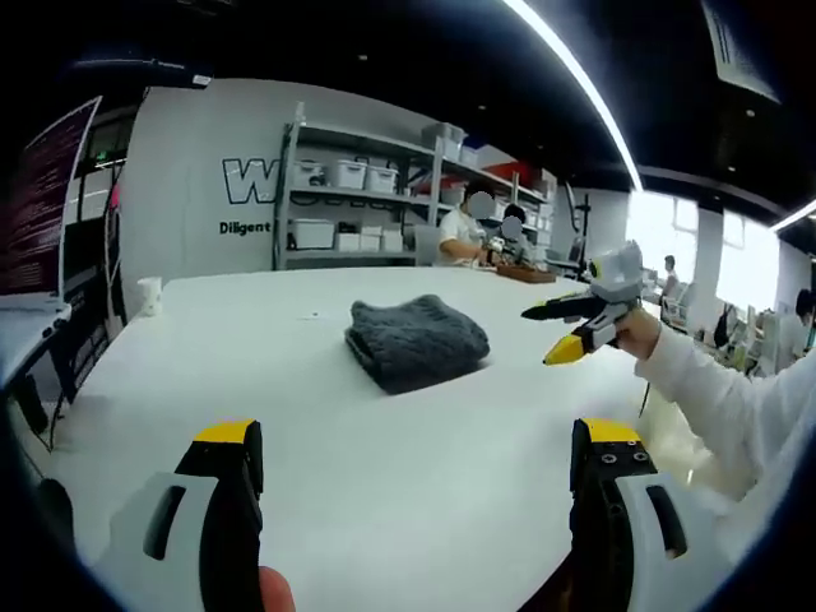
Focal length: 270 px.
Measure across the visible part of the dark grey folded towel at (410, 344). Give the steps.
Actual size ≈ 21.4 cm
Opposite edges: (350, 350), (487, 337)
Apparent size = √((487 − 350)² + (350 − 337)²) = 138 px
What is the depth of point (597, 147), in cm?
319.8
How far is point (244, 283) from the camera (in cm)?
78.0
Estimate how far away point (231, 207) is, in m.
2.04
